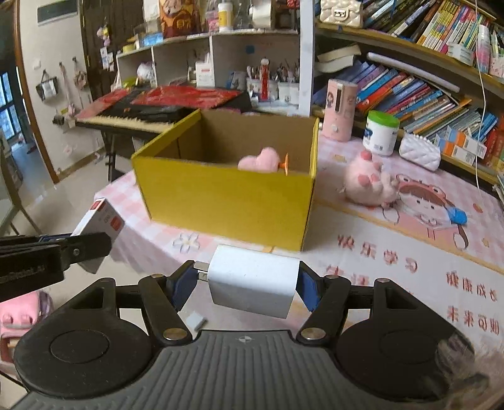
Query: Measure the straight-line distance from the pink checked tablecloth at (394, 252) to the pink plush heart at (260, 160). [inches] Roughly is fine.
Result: Approximately 11 inches.
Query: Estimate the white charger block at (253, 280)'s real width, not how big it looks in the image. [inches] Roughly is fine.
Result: Approximately 2 inches.
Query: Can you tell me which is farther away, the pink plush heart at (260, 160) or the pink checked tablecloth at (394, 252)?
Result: The pink plush heart.
